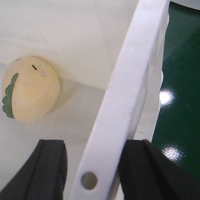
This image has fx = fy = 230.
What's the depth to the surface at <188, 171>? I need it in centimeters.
33.8 cm
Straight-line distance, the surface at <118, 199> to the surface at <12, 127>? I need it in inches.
7.3 in
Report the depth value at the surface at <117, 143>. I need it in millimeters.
94 mm
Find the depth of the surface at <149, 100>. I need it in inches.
9.3 in
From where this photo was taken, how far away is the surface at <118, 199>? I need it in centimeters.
23.8 cm
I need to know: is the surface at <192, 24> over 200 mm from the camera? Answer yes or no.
yes
